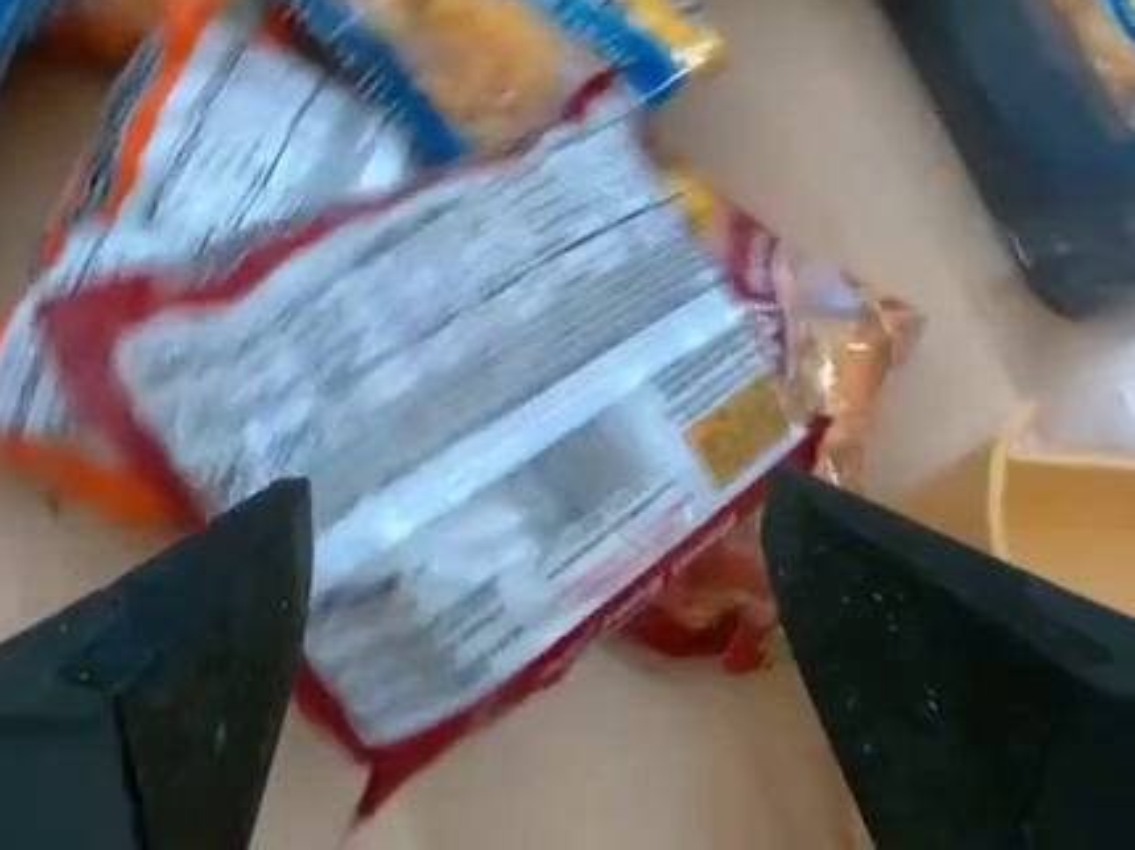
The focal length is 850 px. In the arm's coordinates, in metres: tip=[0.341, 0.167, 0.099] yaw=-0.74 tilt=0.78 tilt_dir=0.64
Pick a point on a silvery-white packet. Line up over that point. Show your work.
Silvery-white packet: at (460, 415)
Where the gripper would land: (474, 578)
Error right in the picture ≈ -0.004 m
Error up in the picture ≈ 0.028 m
Picture right, in the arm's axes = (cos(yaw), sin(yaw)) = (cos(-0.74), sin(-0.74)) = (0.738, -0.674)
Picture up, in the arm's axes = (-sin(yaw), cos(yaw)) = (0.674, 0.738)
Move = error right · picture right + error up · picture up = -0.004 · (0.738, -0.674) + 0.028 · (0.674, 0.738) = (0.016, 0.023) m
Goal = tip + move = (0.341, 0.167) + (0.016, 0.023) = (0.357, 0.190) m
Length of the move = √(0.016² + 0.023²) = 0.028 m
Lined up to begin with (within 0.02 m)? 0.028 ≥ 0.02, so no
